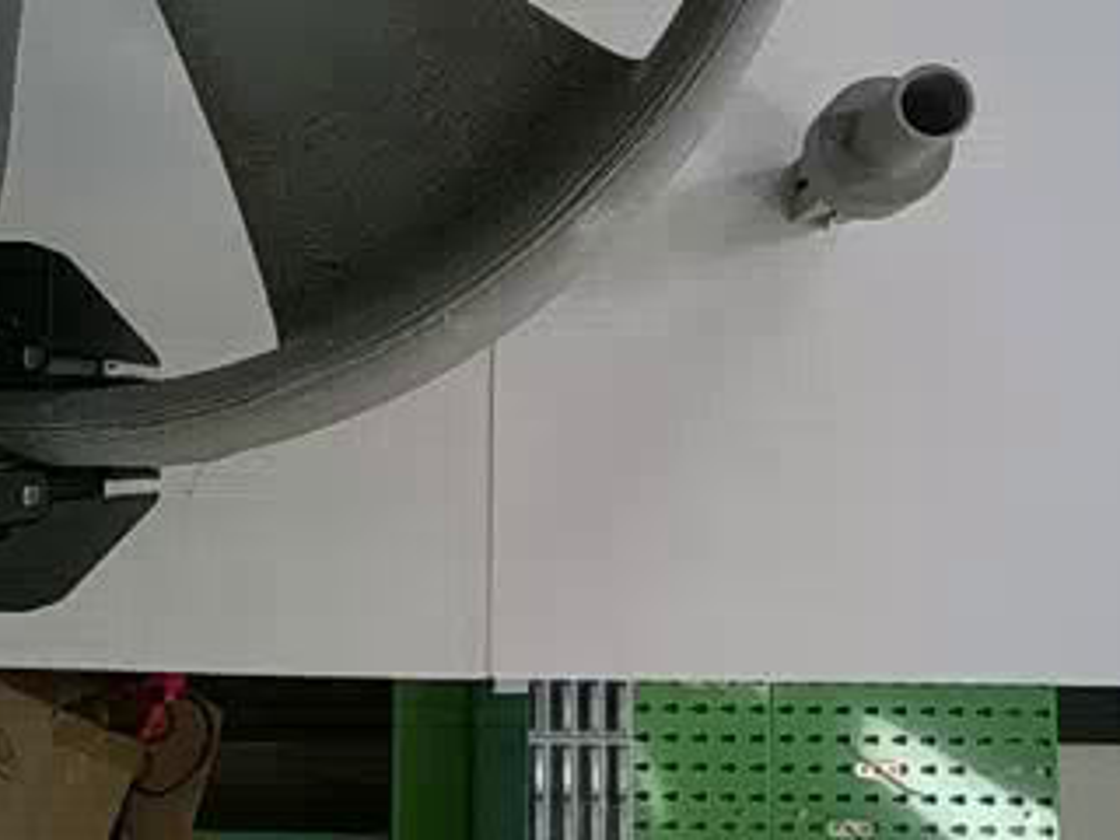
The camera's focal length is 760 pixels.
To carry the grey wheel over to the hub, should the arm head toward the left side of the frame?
no
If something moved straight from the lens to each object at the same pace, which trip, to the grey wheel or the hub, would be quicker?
the grey wheel
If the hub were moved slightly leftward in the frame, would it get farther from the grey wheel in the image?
no
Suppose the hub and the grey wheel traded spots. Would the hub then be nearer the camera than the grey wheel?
yes
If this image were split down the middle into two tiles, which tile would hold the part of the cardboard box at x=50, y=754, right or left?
left
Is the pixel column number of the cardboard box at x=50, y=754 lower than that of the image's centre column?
yes
